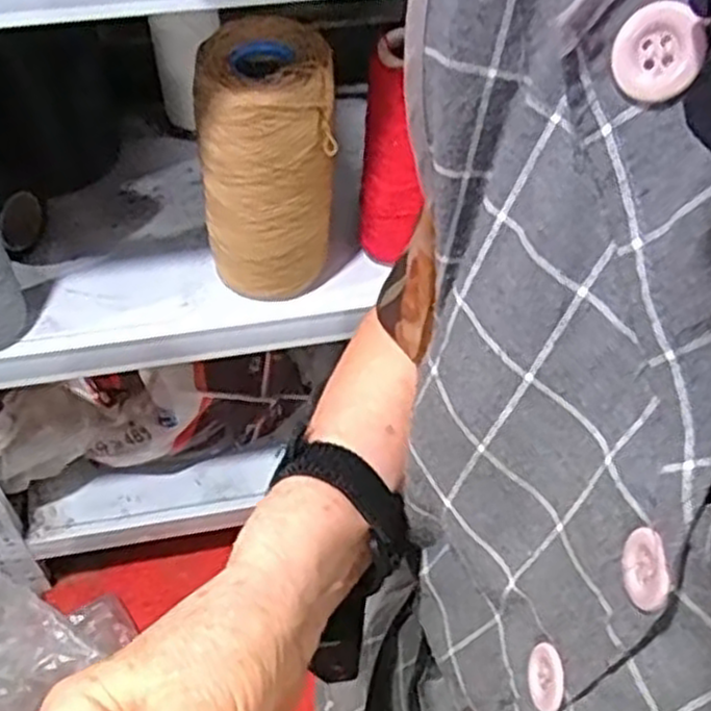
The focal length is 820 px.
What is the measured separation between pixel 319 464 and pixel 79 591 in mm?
1234

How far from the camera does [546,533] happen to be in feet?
0.92

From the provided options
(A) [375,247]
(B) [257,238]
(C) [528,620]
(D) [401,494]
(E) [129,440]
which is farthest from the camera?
(E) [129,440]

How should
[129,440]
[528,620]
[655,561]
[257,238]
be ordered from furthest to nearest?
[129,440]
[257,238]
[528,620]
[655,561]

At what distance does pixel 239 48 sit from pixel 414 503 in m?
0.67

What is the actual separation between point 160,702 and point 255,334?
0.82 meters

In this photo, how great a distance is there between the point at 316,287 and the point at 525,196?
2.680 ft

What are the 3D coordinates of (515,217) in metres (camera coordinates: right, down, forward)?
(0.051, -0.043, 0.266)

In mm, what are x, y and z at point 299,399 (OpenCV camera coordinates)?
(-101, 80, 1456)

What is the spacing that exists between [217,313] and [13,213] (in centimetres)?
28.0

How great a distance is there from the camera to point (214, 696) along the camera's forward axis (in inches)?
9.65

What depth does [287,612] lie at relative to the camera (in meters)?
0.28

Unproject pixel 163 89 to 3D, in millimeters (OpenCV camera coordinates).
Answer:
(-285, -392, 1242)

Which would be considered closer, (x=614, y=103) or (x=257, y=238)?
(x=614, y=103)

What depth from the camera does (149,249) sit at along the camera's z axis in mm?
1115

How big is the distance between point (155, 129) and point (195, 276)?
1.082ft

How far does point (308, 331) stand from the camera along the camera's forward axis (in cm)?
106.7

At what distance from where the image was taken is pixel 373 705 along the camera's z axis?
44.6cm

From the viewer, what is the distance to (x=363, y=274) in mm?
1099

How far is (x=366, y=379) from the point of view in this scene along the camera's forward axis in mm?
370

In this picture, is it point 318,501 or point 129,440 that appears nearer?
point 318,501

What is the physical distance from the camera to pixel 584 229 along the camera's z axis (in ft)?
0.82

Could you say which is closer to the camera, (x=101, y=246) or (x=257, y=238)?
(x=257, y=238)
